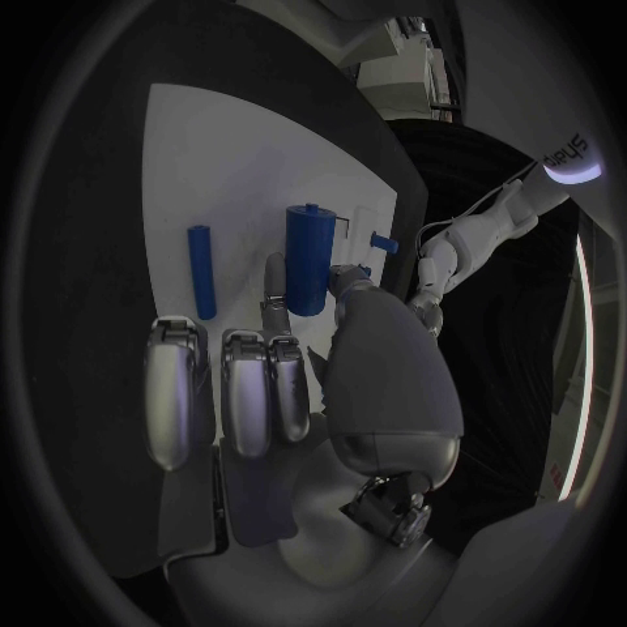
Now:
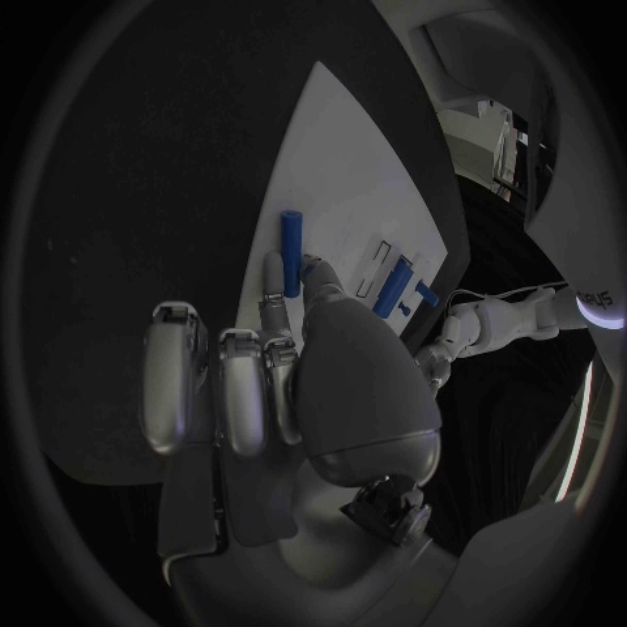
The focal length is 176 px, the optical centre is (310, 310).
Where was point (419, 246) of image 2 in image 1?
[357, 199]
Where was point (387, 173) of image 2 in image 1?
[279, 140]
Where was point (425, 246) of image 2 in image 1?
[364, 196]
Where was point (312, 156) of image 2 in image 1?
[180, 170]
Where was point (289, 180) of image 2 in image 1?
[164, 208]
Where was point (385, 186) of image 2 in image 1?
[282, 154]
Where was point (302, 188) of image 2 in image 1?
[180, 208]
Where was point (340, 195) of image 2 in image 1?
[226, 190]
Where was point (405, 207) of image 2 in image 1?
[319, 165]
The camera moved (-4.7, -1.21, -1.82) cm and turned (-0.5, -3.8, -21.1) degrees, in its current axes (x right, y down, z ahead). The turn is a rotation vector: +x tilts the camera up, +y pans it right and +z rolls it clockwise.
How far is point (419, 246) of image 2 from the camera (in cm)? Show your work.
In image 1: (357, 199)
Lens distortion: too large to triangulate
Depth ≈ 22.9 cm
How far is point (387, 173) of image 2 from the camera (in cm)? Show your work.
In image 1: (279, 140)
Lens distortion: too large to triangulate
Depth ≈ 13.6 cm
